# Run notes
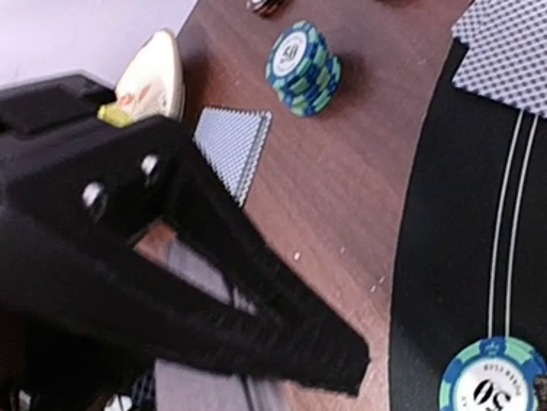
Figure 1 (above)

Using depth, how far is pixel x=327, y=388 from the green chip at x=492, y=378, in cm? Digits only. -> 8.1
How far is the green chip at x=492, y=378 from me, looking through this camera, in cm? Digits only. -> 14.4
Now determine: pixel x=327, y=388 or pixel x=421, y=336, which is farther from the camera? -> pixel x=421, y=336
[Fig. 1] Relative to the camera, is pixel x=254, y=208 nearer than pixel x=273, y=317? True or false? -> False.
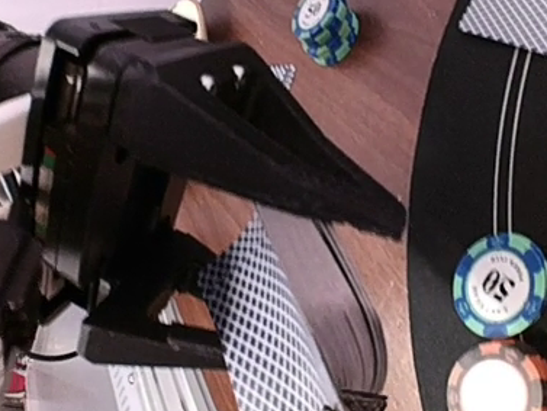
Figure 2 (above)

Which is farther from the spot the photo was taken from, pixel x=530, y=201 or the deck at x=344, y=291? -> pixel x=530, y=201
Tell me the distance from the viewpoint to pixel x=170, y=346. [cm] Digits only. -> 14.5
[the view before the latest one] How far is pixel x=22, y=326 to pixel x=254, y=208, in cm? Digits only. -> 19.4
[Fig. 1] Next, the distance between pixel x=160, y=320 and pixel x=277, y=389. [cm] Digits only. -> 2.7
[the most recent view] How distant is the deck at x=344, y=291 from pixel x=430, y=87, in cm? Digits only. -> 14.9
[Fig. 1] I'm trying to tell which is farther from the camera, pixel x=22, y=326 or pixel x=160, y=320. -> pixel x=22, y=326
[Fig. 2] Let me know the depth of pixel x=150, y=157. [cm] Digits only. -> 11.2
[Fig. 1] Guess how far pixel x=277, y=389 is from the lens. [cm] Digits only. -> 9.2
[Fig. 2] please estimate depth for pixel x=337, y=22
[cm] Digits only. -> 27.4
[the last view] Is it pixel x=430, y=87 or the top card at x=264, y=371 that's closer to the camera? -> top card at x=264, y=371
